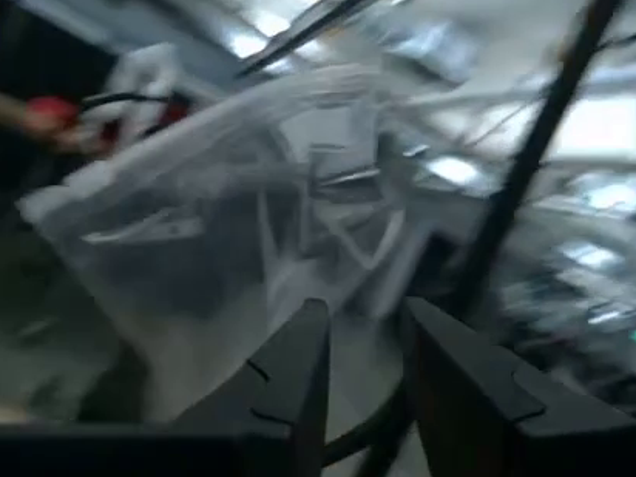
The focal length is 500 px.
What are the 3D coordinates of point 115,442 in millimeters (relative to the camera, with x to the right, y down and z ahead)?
(-14, 14, 35)

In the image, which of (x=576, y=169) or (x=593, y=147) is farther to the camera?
(x=576, y=169)

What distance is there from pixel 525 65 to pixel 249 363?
403.9 centimetres

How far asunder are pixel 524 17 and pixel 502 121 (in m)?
1.210

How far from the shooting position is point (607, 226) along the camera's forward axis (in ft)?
14.552

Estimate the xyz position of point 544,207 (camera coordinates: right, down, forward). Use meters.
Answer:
(2.122, -0.291, 4.667)

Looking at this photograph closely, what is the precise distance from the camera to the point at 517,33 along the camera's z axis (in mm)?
3323

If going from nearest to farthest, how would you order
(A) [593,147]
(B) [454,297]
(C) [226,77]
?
(B) [454,297], (A) [593,147], (C) [226,77]

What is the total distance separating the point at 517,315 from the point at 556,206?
1.082 m

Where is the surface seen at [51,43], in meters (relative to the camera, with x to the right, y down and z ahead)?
(-2.147, -1.568, 3.983)

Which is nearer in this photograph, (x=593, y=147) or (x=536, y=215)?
(x=593, y=147)

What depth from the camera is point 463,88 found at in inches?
165.07

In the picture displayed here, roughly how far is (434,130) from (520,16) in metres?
1.767

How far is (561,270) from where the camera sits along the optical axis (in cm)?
457.0

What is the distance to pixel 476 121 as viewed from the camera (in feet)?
14.710

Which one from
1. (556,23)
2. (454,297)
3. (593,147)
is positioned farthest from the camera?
(593,147)

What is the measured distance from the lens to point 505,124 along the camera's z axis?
428.7 centimetres

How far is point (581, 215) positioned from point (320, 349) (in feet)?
16.596

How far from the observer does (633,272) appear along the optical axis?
4341 mm

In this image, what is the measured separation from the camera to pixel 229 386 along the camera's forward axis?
2.65 inches

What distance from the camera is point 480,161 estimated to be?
4.762 m

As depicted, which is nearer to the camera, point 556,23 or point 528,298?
point 556,23

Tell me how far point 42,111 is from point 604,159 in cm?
393.3
